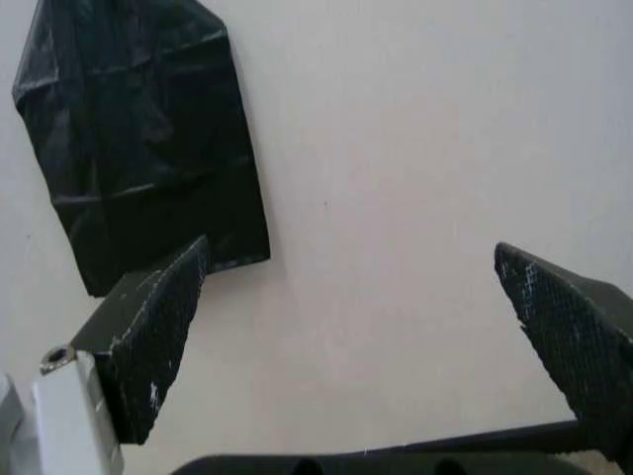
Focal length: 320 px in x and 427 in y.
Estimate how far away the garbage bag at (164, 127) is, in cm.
45.1
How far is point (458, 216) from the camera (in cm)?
49.0
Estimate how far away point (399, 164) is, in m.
0.471
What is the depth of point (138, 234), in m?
0.468
